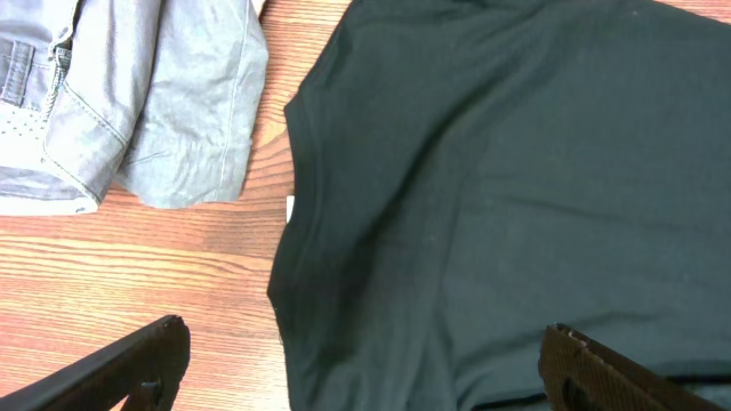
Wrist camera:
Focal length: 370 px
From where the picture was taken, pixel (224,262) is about 345mm away.
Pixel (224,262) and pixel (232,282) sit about 21mm from each other.
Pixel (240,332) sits 351mm from the camera.
